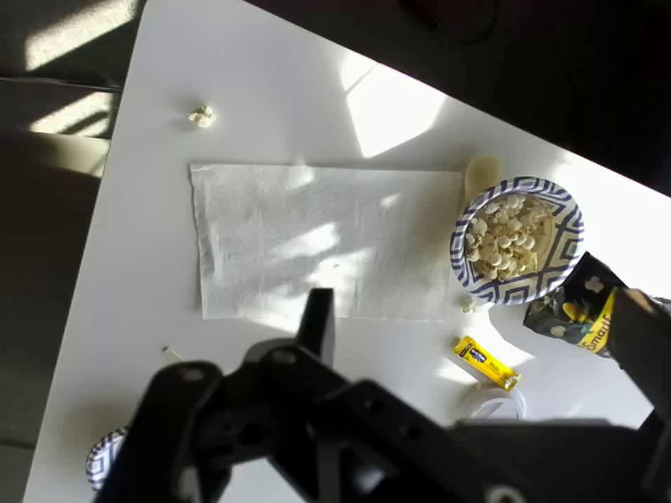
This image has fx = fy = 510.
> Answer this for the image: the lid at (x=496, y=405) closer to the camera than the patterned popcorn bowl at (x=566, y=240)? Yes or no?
no
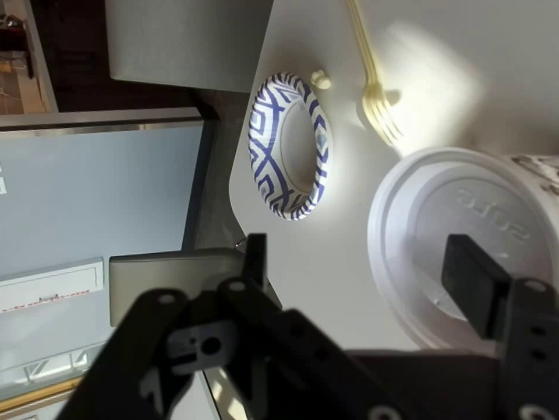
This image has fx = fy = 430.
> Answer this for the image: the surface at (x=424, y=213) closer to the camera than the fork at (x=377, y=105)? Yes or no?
yes
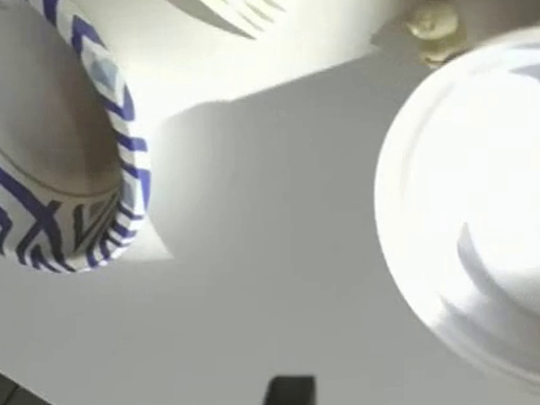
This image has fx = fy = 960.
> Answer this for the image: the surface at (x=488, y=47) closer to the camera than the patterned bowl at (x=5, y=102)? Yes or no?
yes
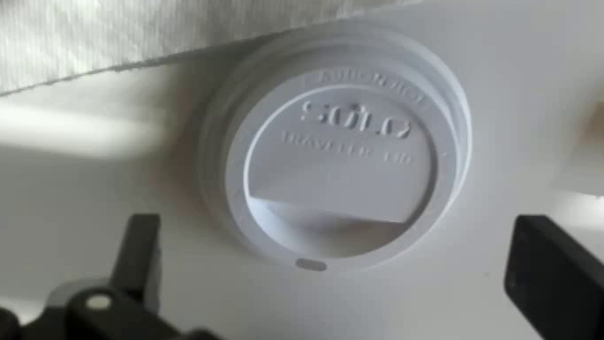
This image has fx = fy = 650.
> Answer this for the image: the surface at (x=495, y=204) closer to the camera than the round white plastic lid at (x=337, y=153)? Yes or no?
no
